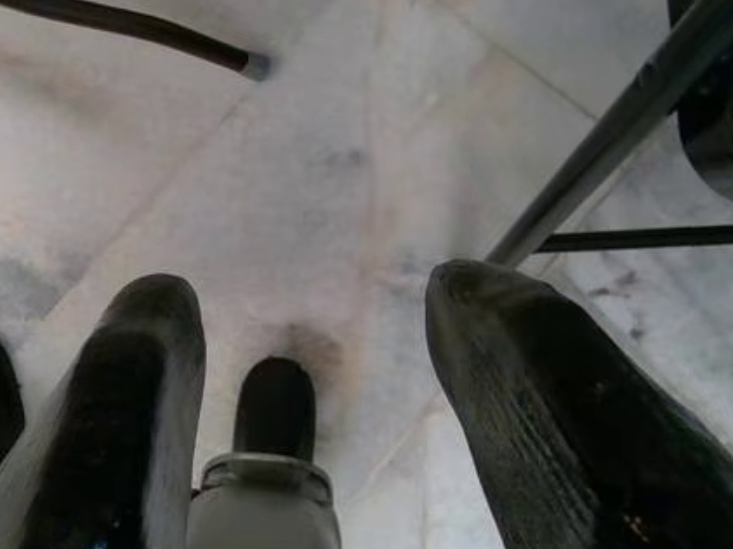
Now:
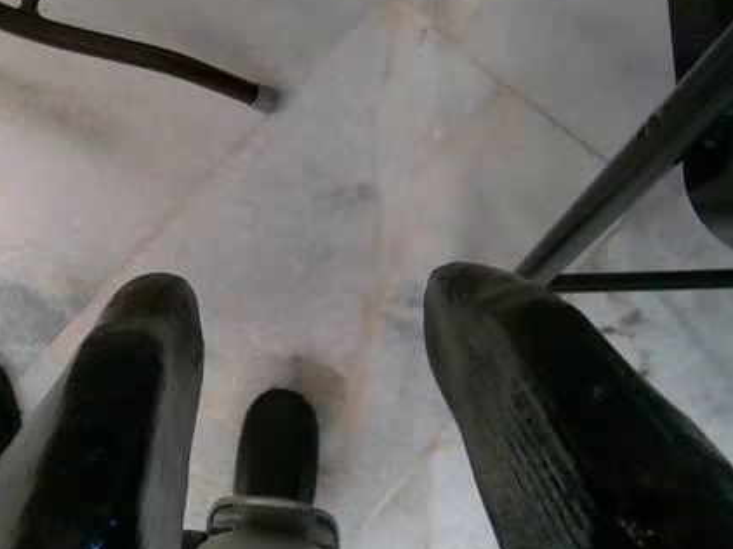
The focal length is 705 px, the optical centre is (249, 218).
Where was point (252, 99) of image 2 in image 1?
[242, 67]
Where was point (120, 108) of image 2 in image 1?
[109, 79]
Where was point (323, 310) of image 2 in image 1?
[318, 277]
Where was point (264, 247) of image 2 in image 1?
[258, 216]
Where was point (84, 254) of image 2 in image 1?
[76, 227]
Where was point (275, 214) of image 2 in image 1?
[267, 182]
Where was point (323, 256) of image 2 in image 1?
[317, 223]
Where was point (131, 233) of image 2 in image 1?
[123, 205]
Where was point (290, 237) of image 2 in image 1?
[284, 205]
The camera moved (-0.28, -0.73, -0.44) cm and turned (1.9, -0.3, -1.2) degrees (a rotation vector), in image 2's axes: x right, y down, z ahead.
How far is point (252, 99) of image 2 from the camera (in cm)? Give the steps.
In image 1: (242, 67)
Lens distortion: small
With the camera's turn undone = (242, 67) rotated by (-1.9, 0.3, 1.2) degrees = (249, 91)
Disparity in y = 91 − 99 = -8 px, too small to triangulate
Depth ≈ 66.7 cm
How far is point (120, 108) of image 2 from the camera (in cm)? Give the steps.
In image 1: (109, 79)
Lens distortion: small
With the camera's turn undone = (109, 79) rotated by (-1.9, 0.3, 1.2) degrees = (116, 100)
Disparity in y = 100 − 108 = -8 px, too small to triangulate
Depth ≈ 69.6 cm
